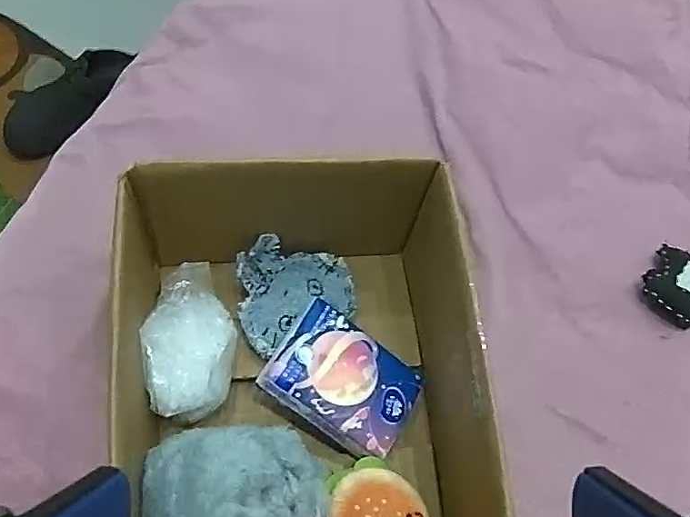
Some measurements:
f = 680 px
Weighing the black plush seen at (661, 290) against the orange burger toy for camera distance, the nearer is the orange burger toy.
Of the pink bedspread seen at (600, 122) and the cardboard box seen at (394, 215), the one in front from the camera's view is the cardboard box.
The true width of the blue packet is 0.072 m.
